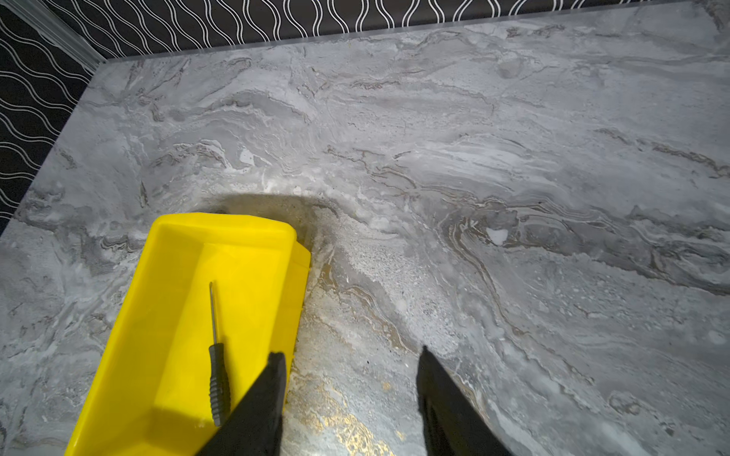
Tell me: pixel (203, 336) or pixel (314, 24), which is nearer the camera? pixel (203, 336)
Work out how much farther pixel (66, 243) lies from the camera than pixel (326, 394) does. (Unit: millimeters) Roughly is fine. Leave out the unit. 161
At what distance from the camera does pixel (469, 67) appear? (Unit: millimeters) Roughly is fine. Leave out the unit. 364
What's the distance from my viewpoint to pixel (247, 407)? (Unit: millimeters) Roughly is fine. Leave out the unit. 69
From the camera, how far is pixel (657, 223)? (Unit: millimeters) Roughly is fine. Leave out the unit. 251
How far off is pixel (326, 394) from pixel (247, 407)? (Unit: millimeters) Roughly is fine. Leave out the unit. 228
